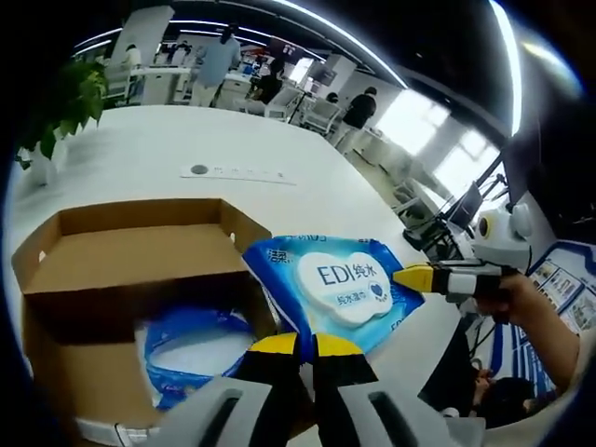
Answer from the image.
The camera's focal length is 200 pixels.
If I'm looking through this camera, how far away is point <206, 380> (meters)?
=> 0.111 meters
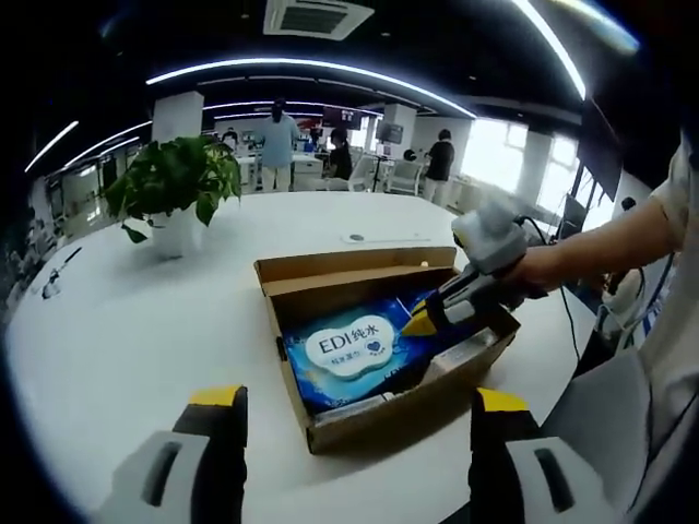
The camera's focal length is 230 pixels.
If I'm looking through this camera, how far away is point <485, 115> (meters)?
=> 3.607 meters
